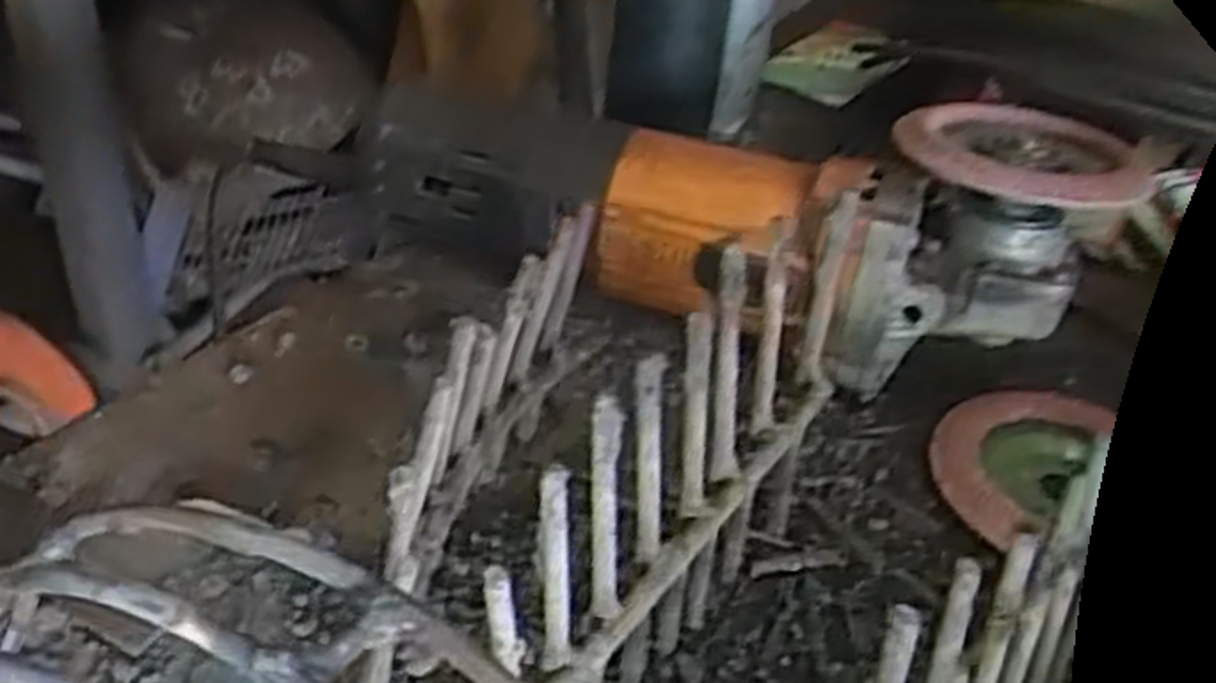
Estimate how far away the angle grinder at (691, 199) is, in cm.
47.9
